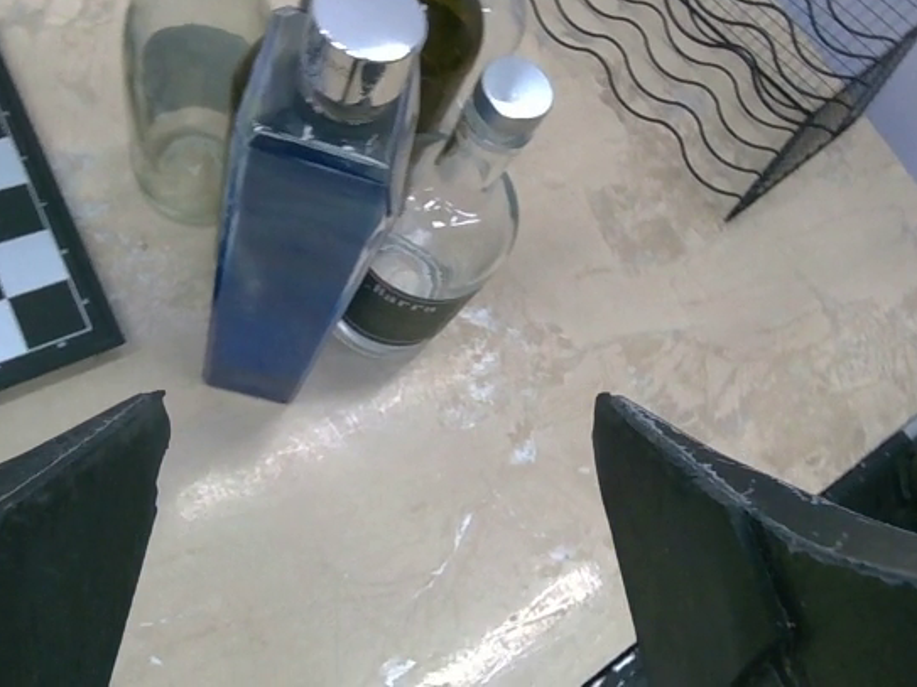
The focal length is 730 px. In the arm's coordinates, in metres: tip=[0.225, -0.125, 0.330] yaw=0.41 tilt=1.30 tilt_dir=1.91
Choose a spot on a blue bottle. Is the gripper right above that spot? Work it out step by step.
Blue bottle: pixel (320, 151)
Going straight down, the gripper lands at: (252, 557)
Gap right in the image ≈ -0.010 m (measured in the arm's xy plane; from this camera angle, the point appears right of the landing spot)
Gap up in the image ≈ 0.094 m
Image right, in the arm's axes = (cos(yaw), sin(yaw)) = (cos(0.41), sin(0.41)) = (0.917, 0.399)
Image up, in the arm's axes = (-sin(yaw), cos(yaw)) = (-0.399, 0.917)
Move = gap right × image right + gap up × image up = -0.010 × (0.917, 0.399) + 0.094 × (-0.399, 0.917) = (-0.047, 0.082) m
Goal = tip + move = (0.225, -0.125) + (-0.047, 0.082) = (0.178, -0.043) m
Length of the move = √((-0.047)² + 0.082²) = 0.095 m
Lined up (within 0.02 m)? 0.095 ≥ 0.02, so no
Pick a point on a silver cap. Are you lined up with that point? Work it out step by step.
Silver cap: pixel (363, 10)
Going straight down, the gripper lands at: (252, 557)
Gap right in the image ≈ -0.006 m (measured in the arm's xy plane; from this camera angle, the point appears right of the landing spot)
Gap up in the image ≈ 0.117 m
Image right, in the arm's axes = (cos(yaw), sin(yaw)) = (cos(0.41), sin(0.41)) = (0.917, 0.399)
Image up, in the arm's axes = (-sin(yaw), cos(yaw)) = (-0.399, 0.917)
Move = gap right × image right + gap up × image up = -0.006 × (0.917, 0.399) + 0.117 × (-0.399, 0.917) = (-0.052, 0.105) m
Goal = tip + move = (0.225, -0.125) + (-0.052, 0.105) = (0.173, -0.020) m
Length of the move = √((-0.052)² + 0.105²) = 0.117 m
Lined up (within 0.02 m)? 0.117 ≥ 0.02, so no
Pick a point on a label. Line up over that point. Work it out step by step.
Label: pixel (394, 316)
Going straight down, the gripper lands at: (252, 557)
Gap right in the image ≈ 0.063 m
Gap up in the image ≈ 0.127 m
Image right, in the arm's axes = (cos(yaw), sin(yaw)) = (cos(0.41), sin(0.41)) = (0.917, 0.399)
Image up, in the arm's axes = (-sin(yaw), cos(yaw)) = (-0.399, 0.917)
Move = gap right × image right + gap up × image up = 0.063 × (0.917, 0.399) + 0.127 × (-0.399, 0.917) = (0.007, 0.142) m
Goal = tip + move = (0.225, -0.125) + (0.007, 0.142) = (0.232, 0.017) m
Length of the move = √(0.007² + 0.142²) = 0.142 m
Lined up before moving (within 0.02 m)? 0.142 ≥ 0.02, so no
